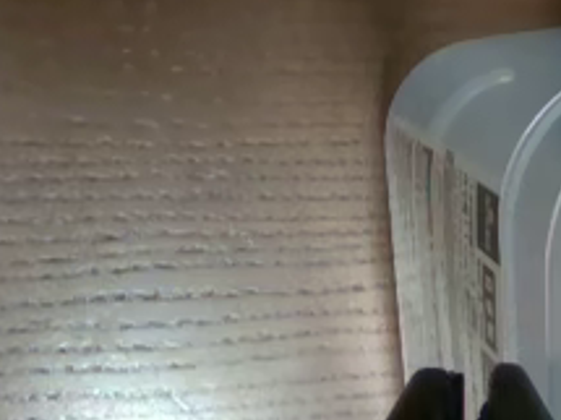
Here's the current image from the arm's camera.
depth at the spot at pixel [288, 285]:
17.8 cm
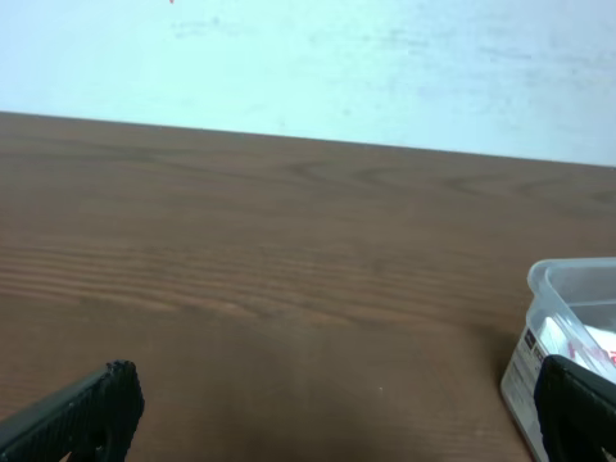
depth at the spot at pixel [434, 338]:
31.4 cm
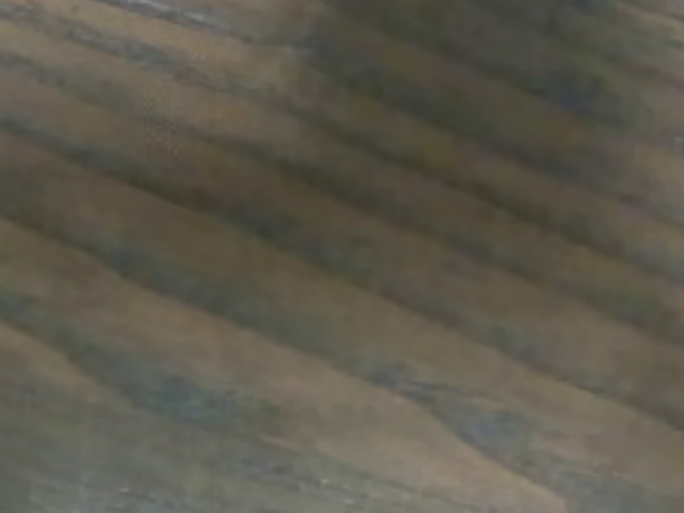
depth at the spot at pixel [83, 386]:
17.4 cm
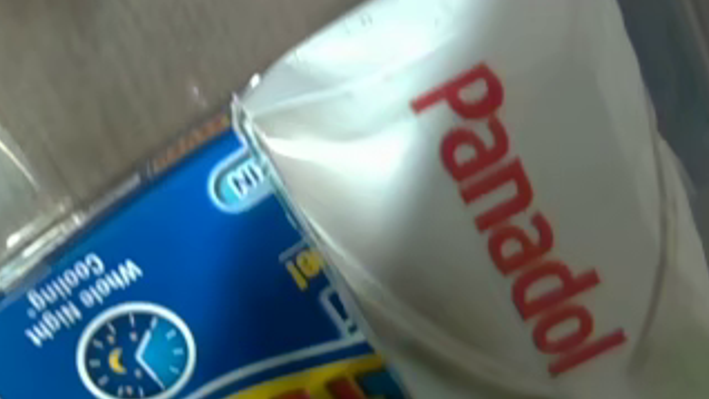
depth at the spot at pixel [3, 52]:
13.2 cm
